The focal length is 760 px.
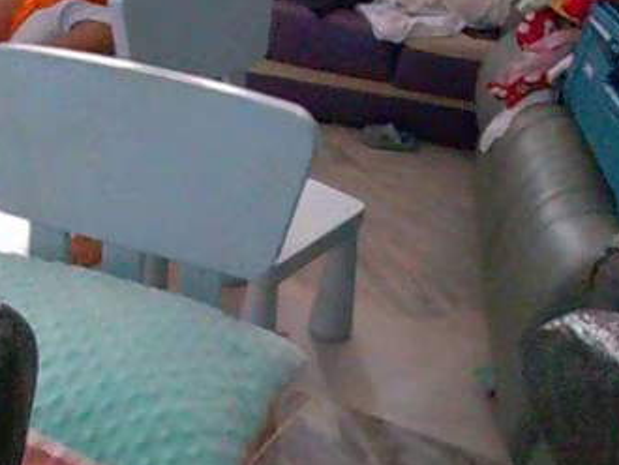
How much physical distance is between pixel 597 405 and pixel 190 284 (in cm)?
75.6

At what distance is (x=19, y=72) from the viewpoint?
773mm

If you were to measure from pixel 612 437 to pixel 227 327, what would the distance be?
2.194 feet

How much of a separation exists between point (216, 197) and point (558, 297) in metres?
0.48

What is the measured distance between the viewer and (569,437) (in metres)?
0.10

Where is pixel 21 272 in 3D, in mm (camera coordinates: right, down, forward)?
(-293, 41, 756)

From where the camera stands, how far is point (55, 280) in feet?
2.45

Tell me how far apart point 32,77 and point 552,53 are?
3.570 ft

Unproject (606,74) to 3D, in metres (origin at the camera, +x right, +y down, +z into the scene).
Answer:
(0.452, -0.241, 1.261)

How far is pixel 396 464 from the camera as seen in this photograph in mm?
1249

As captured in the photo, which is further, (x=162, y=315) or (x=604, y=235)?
(x=604, y=235)

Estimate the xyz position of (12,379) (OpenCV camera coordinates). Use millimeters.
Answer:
(-36, 18, 89)

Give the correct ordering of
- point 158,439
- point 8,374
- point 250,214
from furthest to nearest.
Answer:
point 250,214
point 158,439
point 8,374

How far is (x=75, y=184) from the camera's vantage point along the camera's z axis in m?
0.81

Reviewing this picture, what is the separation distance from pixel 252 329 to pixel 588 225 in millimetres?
527

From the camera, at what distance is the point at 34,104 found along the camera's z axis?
0.78 meters

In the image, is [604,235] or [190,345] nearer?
[190,345]

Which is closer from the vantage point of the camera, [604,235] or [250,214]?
[250,214]

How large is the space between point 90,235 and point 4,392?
30.25 inches

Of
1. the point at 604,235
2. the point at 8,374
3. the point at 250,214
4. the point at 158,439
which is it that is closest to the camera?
the point at 8,374

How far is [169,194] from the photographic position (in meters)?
0.79

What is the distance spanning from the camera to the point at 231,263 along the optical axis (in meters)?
0.80

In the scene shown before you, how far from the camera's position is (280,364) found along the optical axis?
2.412ft
